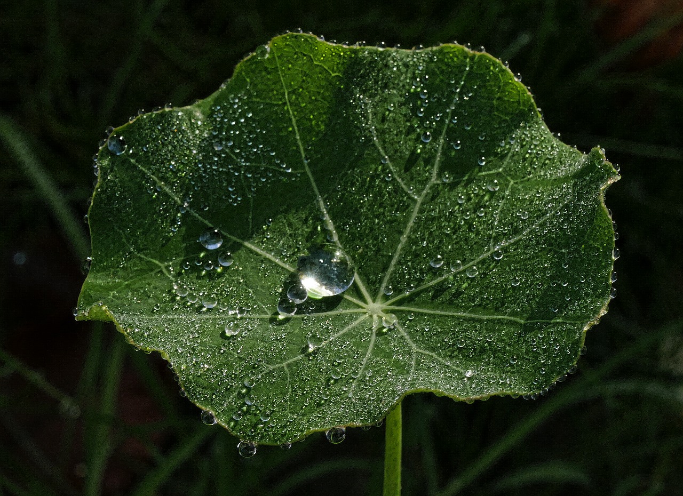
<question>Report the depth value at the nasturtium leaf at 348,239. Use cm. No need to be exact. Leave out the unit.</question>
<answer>9</answer>
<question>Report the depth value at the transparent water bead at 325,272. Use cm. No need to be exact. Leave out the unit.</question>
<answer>9</answer>
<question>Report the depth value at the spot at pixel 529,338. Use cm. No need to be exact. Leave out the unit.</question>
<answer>9</answer>
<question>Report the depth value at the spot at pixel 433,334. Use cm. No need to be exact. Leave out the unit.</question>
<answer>9</answer>
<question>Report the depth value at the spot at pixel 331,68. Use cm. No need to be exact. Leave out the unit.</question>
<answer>9</answer>
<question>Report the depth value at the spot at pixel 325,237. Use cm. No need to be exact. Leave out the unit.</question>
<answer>9</answer>
